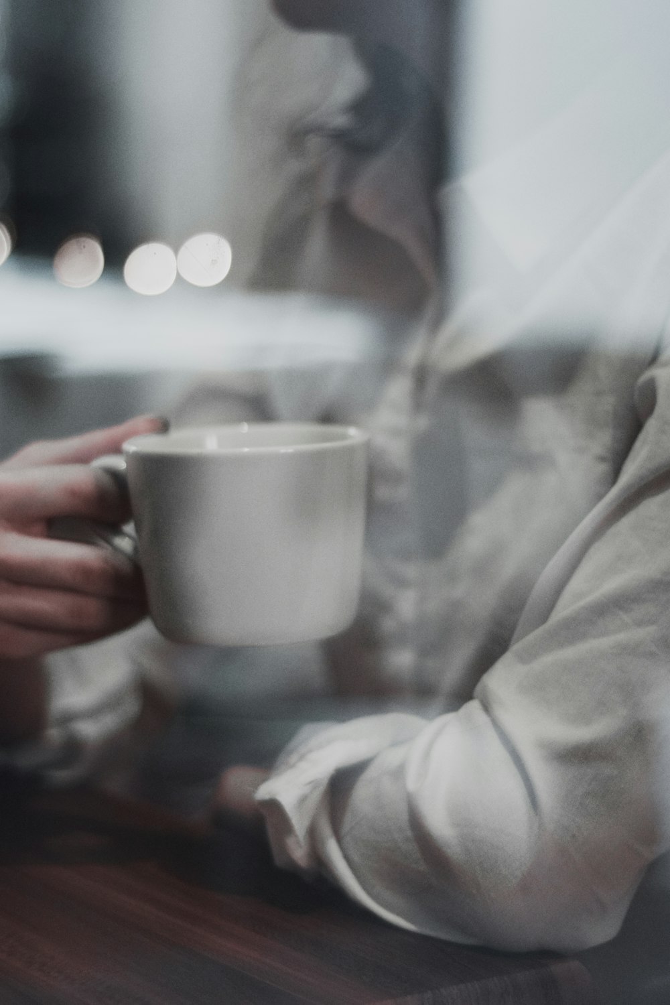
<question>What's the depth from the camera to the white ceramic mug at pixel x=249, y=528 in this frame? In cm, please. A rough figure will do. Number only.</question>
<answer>48</answer>
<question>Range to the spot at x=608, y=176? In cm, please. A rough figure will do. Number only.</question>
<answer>50</answer>
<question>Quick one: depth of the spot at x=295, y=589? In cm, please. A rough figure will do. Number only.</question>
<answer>49</answer>
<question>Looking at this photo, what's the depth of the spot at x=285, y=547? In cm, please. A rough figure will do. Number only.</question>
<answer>48</answer>
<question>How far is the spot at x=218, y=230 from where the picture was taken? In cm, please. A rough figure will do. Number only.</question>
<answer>58</answer>
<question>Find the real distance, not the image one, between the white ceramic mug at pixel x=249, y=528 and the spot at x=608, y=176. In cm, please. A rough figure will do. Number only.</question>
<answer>18</answer>
